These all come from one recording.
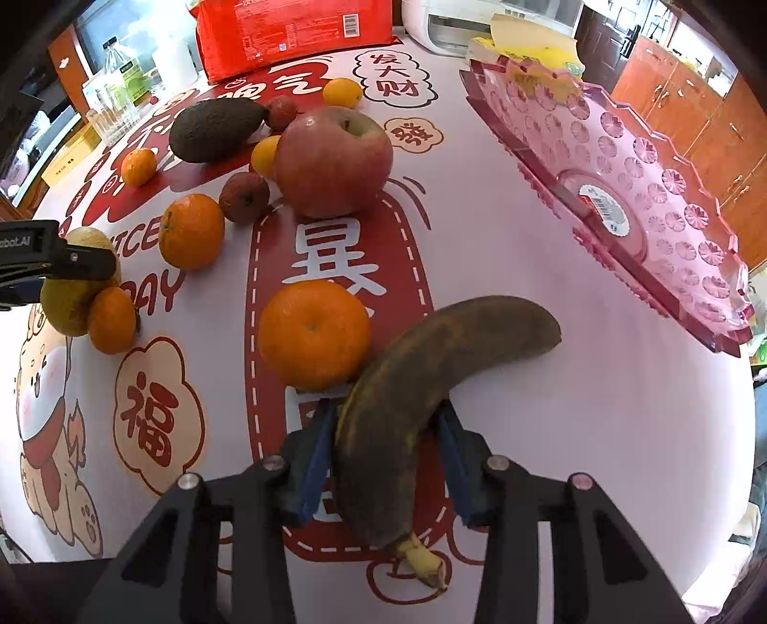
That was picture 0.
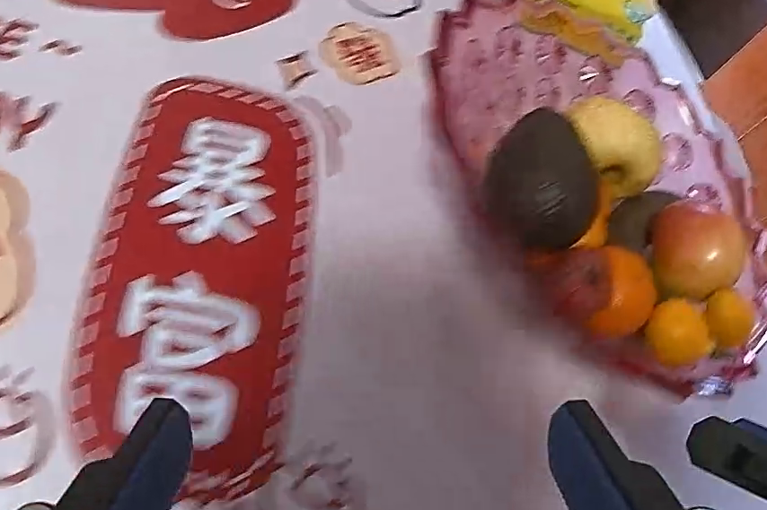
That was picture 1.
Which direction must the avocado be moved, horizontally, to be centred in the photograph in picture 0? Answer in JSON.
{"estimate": "right"}
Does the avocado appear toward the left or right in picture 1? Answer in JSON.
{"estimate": "right"}
